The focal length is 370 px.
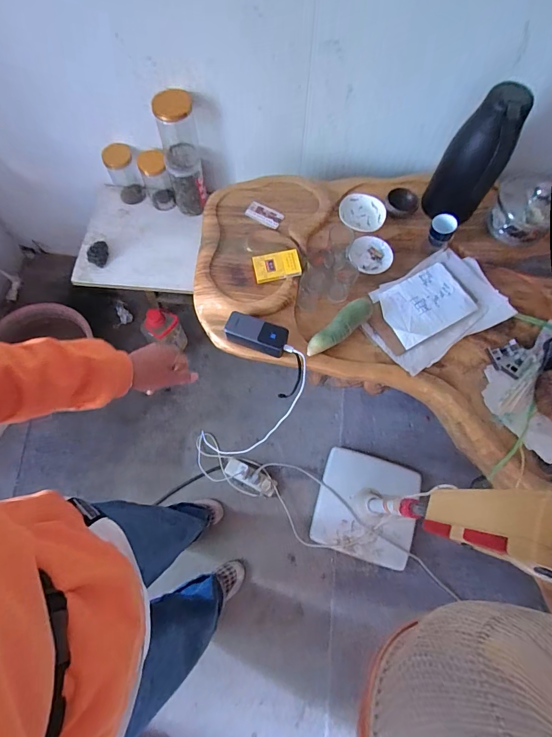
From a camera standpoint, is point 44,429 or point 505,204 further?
point 44,429

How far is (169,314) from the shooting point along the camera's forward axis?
1.292 m

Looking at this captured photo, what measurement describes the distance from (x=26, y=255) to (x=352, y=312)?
1535 millimetres

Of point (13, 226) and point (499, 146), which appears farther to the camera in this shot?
point (13, 226)

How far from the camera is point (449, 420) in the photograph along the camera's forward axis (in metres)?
0.810

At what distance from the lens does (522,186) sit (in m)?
0.831

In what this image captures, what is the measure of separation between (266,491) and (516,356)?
86.6cm

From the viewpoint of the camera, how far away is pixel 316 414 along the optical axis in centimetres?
140.0

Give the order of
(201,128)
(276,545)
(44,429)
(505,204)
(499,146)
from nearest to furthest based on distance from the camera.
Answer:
(499,146)
(505,204)
(201,128)
(276,545)
(44,429)

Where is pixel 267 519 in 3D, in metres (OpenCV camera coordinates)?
(-0.029, 0.525, 1.278)

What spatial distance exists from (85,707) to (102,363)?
1.100ft

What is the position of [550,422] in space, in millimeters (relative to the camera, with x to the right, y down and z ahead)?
(576, 113, 772)

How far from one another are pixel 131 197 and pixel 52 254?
673 mm

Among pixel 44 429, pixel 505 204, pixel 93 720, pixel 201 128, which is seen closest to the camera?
pixel 93 720

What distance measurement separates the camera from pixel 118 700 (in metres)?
0.320

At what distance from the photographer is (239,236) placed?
2.865 ft

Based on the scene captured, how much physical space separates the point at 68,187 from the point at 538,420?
1.500 m

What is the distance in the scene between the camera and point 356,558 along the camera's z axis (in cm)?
121.7

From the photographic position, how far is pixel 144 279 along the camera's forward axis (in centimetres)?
110.1

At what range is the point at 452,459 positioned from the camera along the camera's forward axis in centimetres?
131.5

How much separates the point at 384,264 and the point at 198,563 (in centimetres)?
105.9

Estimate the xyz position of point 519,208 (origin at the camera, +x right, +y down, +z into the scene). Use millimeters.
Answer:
(555, -365, 838)

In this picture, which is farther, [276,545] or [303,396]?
[303,396]
